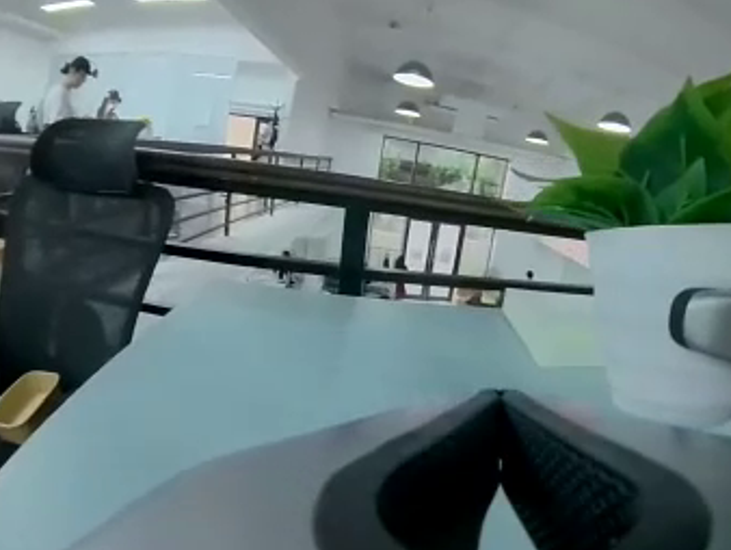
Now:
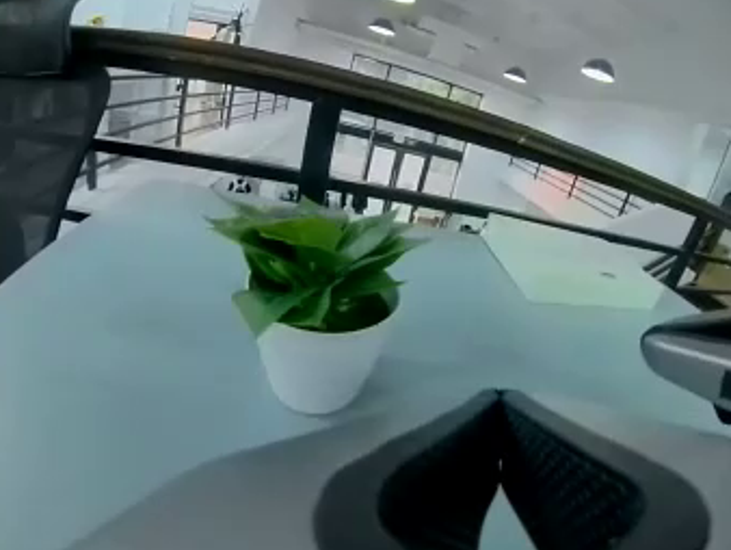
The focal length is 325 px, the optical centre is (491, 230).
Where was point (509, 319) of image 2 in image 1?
[521, 385]
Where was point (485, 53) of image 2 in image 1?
[506, 121]
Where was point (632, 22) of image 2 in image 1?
[639, 71]
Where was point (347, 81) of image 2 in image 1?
[373, 188]
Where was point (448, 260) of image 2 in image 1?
[470, 336]
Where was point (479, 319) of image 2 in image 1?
[494, 386]
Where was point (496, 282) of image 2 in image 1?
[513, 352]
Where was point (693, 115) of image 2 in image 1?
hidden
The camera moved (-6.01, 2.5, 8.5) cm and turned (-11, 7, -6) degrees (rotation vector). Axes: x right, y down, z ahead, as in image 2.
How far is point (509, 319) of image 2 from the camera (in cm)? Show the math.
Same point in image 1: (521, 385)
Lens distortion: too large to triangulate
Depth by eye: about 44.7 cm
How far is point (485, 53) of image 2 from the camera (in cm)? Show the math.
Same point in image 1: (506, 121)
Lens distortion: too large to triangulate
Depth by eye: about 671.9 cm
